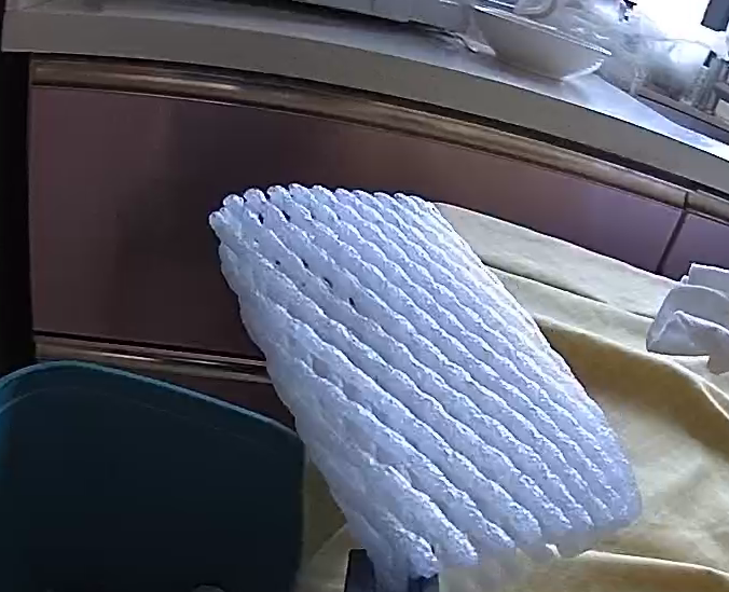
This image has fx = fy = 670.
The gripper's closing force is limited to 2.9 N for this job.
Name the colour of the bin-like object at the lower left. Dark teal
The counter near (335, 49) or point (27, 318), which one's closer? the counter near (335, 49)
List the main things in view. A white foam mesh sleeve, a yellow cloth, a dark teal container, drawers, a counter with a bowl on it, and a crumpled white item.
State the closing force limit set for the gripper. The closing force limit is 2.9 N.
Give me the depth of point (77, 496). 13.6 inches
How far off is point (277, 444) from whoever took this picture? 12.9 inches
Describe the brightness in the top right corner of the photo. Very bright and washed out
Depth of point (577, 126) from the viewer? 25.9 inches
